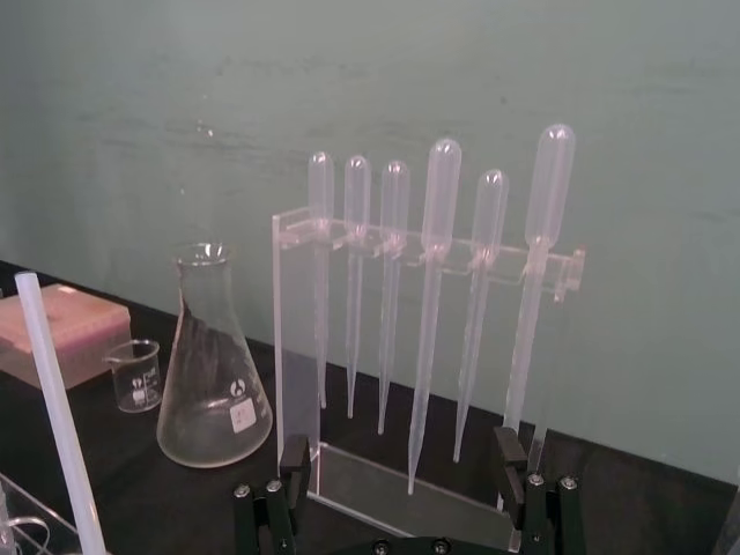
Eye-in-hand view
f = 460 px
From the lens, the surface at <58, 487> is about 30.7 cm away.
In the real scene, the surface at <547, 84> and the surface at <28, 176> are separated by 117.8 cm, point to point.
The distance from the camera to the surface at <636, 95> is 49.7 cm.
